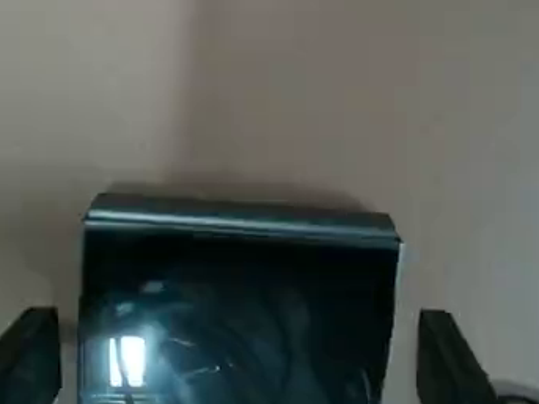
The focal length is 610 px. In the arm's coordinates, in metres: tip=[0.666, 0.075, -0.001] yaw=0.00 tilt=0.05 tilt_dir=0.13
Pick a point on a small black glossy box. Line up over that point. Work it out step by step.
Small black glossy box: pixel (228, 340)
Spot straight below the gripper: (242, 318)
Gap right in the picture ≈ -0.002 m
Gap up in the picture ≈ 0.005 m (as if seen from straight overhead; perspective puts the point's pixel below the landing spot)
Picture right, in the arm's axes = (cos(yaw), sin(yaw)) = (cos(0.00), sin(0.00)) = (1.000, 0.000)
Picture up, in the arm's axes = (-sin(yaw), cos(yaw)) = (0.000, 1.000)
Move = gap right · picture right + gap up · picture up = -0.002 · (1.000, 0.000) + 0.005 · (0.000, 1.000) = (-0.002, 0.005) m
New position = tip + move = (0.666, 0.075) + (-0.002, 0.005) = (0.664, 0.080) m
Length of the move = √((-0.002)² + 0.005²) = 0.005 m
Lined up to begin with (within 0.02 m)? 0.005 < 0.02, so yes
